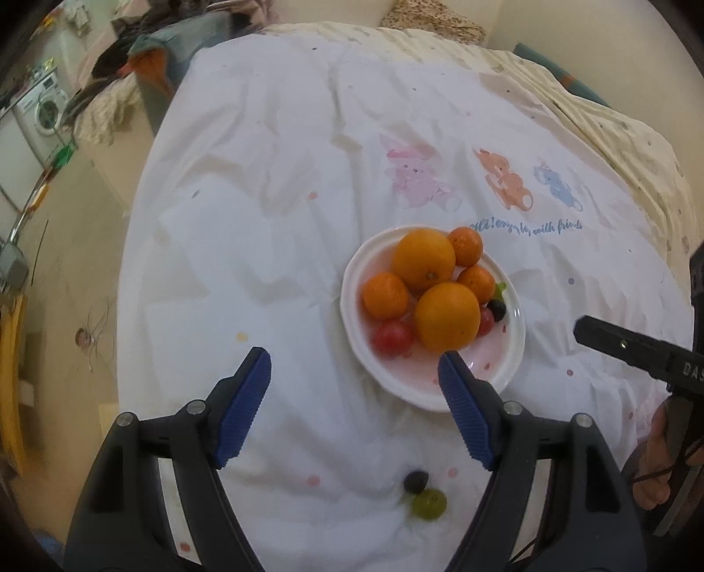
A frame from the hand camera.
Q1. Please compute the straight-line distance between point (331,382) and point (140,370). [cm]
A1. 18.6 centimeters

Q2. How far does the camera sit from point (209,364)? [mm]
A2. 184 millimeters

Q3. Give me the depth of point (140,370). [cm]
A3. 18.8 centimeters

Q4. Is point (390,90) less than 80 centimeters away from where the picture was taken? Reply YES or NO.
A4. YES

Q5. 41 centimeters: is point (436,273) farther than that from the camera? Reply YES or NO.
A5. NO

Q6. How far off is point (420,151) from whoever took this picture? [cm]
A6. 37.5 centimeters

